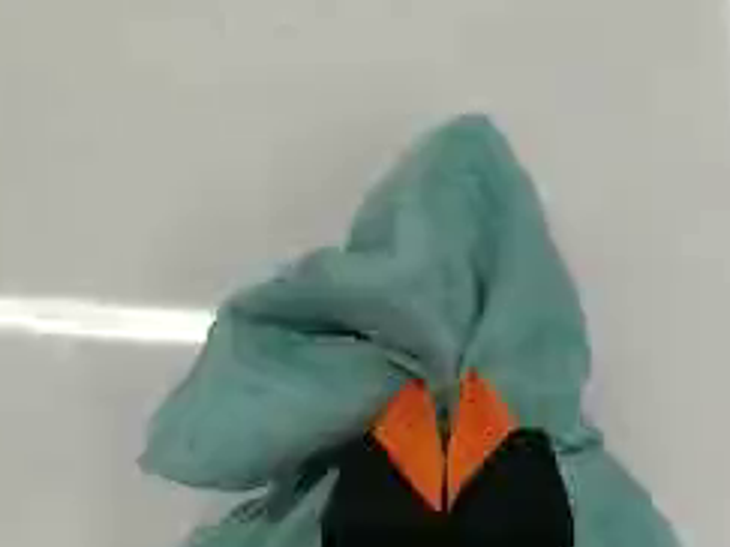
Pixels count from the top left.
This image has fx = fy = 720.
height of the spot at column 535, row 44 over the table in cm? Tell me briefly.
Its height is 0.0 cm.
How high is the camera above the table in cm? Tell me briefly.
It's 27.3 cm up.
